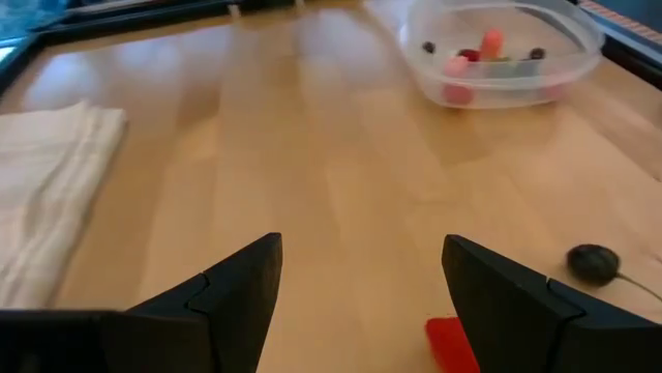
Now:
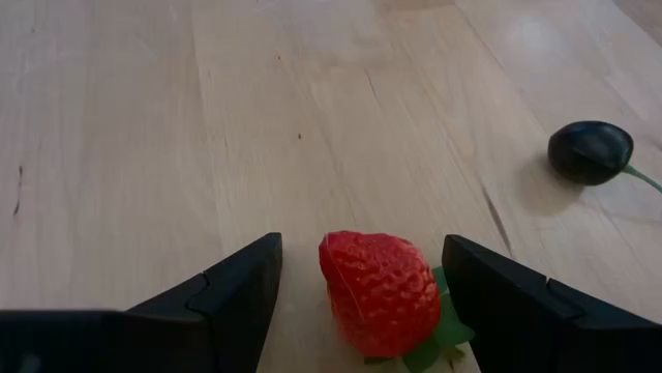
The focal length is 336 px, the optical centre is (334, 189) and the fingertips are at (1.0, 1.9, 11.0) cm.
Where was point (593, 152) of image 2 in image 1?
[593, 265]
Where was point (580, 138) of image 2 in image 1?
[586, 255]
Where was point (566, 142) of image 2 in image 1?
[577, 257]
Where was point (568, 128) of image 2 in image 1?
[577, 248]
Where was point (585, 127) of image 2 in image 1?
[588, 249]
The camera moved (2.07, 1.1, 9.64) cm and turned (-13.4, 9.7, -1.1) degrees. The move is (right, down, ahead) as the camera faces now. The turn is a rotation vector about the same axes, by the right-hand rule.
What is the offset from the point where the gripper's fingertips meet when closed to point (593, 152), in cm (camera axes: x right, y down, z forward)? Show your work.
Same point in image 1: (593, 265)
Lens distortion: small
Corrected for the turn = (593, 265) rotated by (13.4, -9.7, 1.1) degrees = (507, 185)
Shift in x = 507 - 593 = -86 px
Pixels from centre = 507 - 334 = 173 px
Depth = (focal length * move right - pixels from centre * move ahead) / shift = (336 * 2.07 - 173 * 9.64) / (-86) = (695.52 - 1667.72) / (-86) = -972.2 / (-86) = 11.3 cm
Right of the camera = (x - centre x) * depth / focal length = (593 - 334) * 11.3 / 336 = 8.7 cm
Down from the camera = (y - centre y) * depth / focal length = (152 - 189) * 11.3 / 336 = -1.2 cm
From the fingertips = (right, down, depth) - fingertips = (8.7, -1.2, 11.3) - (1.0, 1.9, 11.0) = (7.7, -3.1, 0.3) cm
Would closing now pinch that exact spot? no
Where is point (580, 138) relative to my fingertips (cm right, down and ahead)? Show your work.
Same point in image 1: (586, 255)
Lens distortion: small
Corrected for the turn = (586, 255) rotated by (13.4, -9.7, 1.1) degrees = (502, 177)
Shift in x = 502 - 580 = -78 px
Pixels from centre = 502 - 334 = 168 px
Depth = (focal length * move right - pixels from centre * move ahead) / shift = (336 * 2.07 - 168 * 9.64) / (-78) = (695.52 - 1619.52) / (-78) = -924 / (-78) = 11.8 cm
Right of the camera ~ 8.8 cm
Down from the camera ~ -1.8 cm
From the fingertips = (right, down, depth) - fingertips = (8.8, -1.8, 11.8) - (1.0, 1.9, 11.0) = (7.8, -3.7, 0.8) cm
Would closing now pinch that exact spot? no
